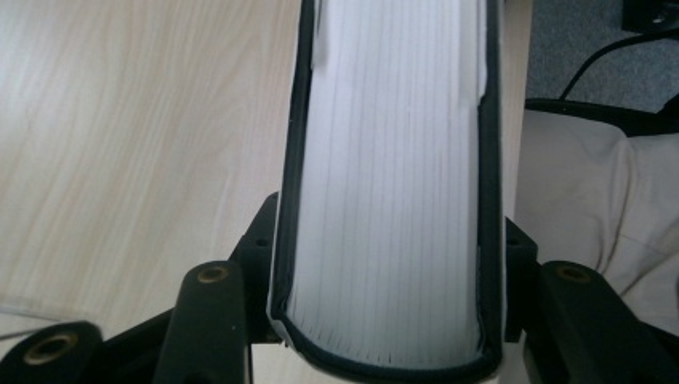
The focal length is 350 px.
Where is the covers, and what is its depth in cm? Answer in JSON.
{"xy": [388, 199], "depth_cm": 7.7}
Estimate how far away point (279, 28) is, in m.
0.312
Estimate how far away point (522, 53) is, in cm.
30.6
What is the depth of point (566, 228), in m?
0.355
